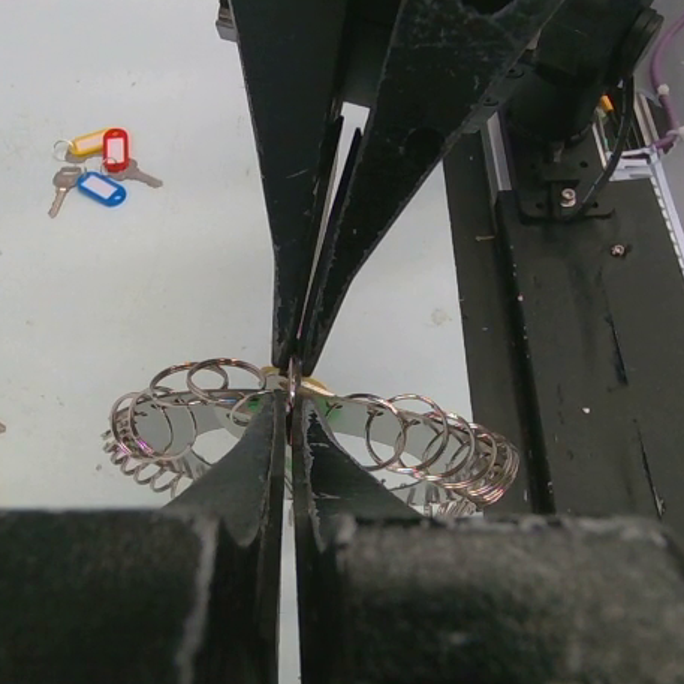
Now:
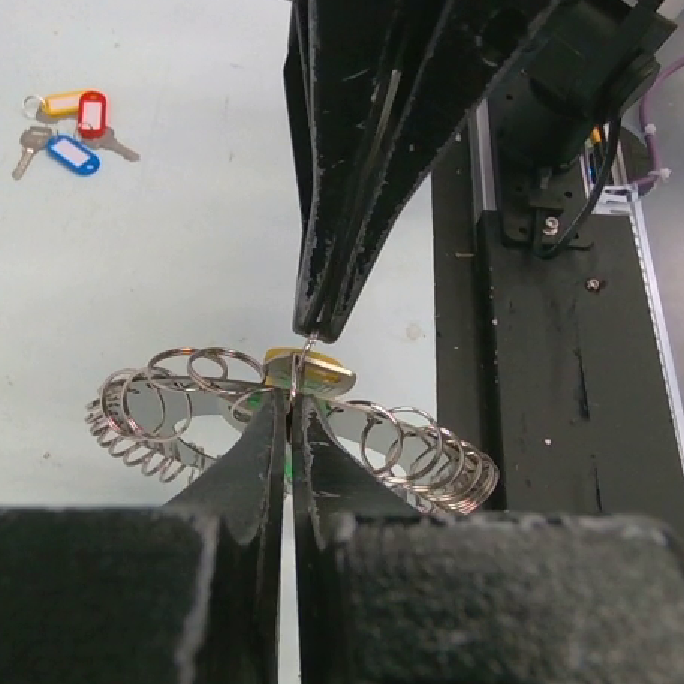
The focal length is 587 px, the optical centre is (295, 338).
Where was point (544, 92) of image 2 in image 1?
[543, 67]
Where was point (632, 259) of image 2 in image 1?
[657, 221]
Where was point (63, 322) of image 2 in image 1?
[104, 343]
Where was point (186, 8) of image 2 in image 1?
[194, 40]
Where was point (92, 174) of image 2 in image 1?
[119, 204]
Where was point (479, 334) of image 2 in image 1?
[506, 312]
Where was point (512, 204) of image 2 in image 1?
[527, 181]
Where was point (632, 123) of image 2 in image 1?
[643, 86]
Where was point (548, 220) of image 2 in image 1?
[564, 192]
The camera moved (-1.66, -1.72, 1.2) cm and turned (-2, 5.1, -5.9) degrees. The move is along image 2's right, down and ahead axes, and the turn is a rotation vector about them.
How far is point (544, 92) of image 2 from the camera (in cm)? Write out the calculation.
In image 1: (543, 67)
Lens distortion: small
With the camera's turn undone = (543, 67) rotated by (2, -5.1, 5.9) degrees = (514, 76)
Disparity in x = 514 - 544 = -30 px
Pixels from centre = 514 - 295 = 219 px
Depth = (focal length * move right - pixels from centre * move ahead) / disparity = (587 * (-1.66) - 219 * 1.2) / (-30) = (-974.42 - 262.8) / (-30) = -1237.22 / (-30) = 41.2 cm
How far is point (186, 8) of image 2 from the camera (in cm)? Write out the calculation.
In image 1: (194, 40)
Lens distortion: small
With the camera's turn undone = (194, 40) rotated by (2, -5.1, 5.9) degrees = (171, -4)
Disparity in x = 171 - 186 = -15 px
Pixels from centre = 171 - 295 = -124 px
Depth = (focal length * move right - pixels from centre * move ahead) / disparity = (587 * (-1.66) - (-124) * 1.2) / (-15) = (-974.42 - (-148.8)) / (-15) = -825.62 / (-15) = 55.0 cm
